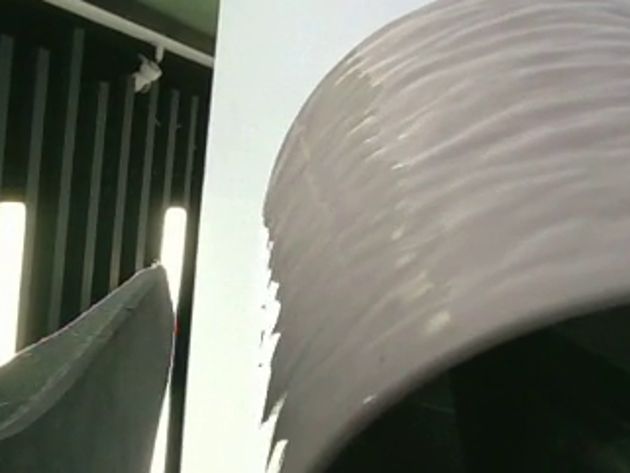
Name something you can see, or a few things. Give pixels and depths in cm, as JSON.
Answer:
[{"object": "ribbed wall", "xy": [534, 183], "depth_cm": 7.8}]

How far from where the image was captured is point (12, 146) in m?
2.246

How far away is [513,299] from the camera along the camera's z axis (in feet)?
0.221

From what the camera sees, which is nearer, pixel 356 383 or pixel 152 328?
pixel 356 383

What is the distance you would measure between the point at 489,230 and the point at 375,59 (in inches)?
2.06

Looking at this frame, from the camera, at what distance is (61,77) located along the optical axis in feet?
7.709

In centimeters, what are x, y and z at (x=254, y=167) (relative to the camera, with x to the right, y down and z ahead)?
(-7.5, -8.5, 94.6)

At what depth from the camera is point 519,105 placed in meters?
0.090

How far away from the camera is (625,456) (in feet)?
0.215

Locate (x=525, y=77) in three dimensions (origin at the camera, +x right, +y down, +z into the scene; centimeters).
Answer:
(2.6, -2.0, 9.5)

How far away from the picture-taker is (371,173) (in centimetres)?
9.6

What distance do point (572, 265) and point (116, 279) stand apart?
109.76 inches

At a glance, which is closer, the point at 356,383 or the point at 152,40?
the point at 356,383

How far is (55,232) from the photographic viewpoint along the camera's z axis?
243.1cm

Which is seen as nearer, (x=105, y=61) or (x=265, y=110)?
(x=265, y=110)

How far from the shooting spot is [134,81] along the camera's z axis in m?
2.672

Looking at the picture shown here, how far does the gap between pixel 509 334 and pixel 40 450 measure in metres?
0.046
